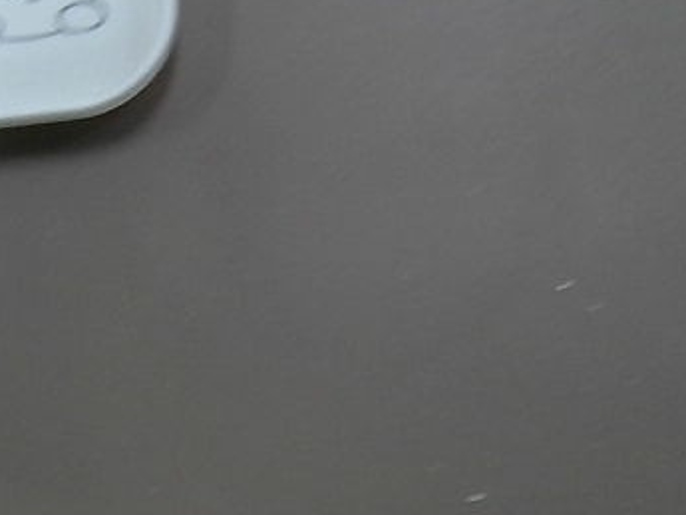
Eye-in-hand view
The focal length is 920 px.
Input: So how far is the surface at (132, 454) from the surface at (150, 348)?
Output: Looks like 0.036m.
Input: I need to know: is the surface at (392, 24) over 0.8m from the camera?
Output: No
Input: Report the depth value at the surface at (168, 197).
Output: I'd estimate 0.316m.
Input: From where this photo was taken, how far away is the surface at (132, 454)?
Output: Somewhere near 0.296m.
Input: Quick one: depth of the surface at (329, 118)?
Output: I'd say 0.314m.
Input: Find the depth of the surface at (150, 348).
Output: I'd estimate 0.304m.
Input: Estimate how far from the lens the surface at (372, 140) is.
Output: It's 0.311m away.
